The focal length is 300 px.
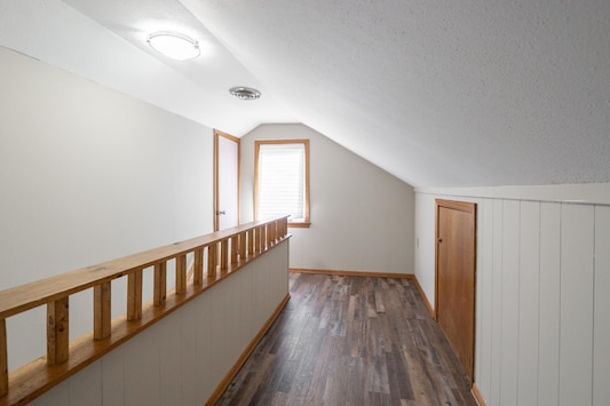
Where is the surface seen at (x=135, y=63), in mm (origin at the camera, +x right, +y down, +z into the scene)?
(-1226, -1014, 2181)

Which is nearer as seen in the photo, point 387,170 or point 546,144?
point 546,144

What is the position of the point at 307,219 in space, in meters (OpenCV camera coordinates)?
(0.04, 0.23, 4.44)

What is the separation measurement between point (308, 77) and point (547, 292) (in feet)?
4.34

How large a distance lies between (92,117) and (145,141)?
0.52 m

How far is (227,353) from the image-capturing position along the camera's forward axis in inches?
75.1

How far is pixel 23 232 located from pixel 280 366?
69.3 inches

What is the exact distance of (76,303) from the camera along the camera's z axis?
1.99m

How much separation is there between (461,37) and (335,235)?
12.9 ft

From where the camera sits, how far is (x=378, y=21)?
0.60 metres

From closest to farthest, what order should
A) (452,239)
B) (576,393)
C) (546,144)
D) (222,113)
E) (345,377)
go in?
1. (546,144)
2. (576,393)
3. (345,377)
4. (452,239)
5. (222,113)

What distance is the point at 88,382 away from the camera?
0.95 metres

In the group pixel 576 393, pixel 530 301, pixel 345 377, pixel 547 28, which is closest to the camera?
pixel 547 28

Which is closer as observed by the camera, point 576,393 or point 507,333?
point 576,393

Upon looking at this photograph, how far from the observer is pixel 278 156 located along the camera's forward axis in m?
4.51

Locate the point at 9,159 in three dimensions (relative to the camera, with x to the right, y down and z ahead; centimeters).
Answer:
(-158, -24, 164)

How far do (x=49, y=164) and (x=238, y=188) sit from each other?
2.78 m

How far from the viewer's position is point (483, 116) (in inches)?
30.9

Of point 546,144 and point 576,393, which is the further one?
point 576,393

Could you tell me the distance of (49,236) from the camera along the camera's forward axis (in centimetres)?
184

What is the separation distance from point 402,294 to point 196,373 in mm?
2678

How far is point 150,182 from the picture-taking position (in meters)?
2.69

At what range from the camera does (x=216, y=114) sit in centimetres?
349
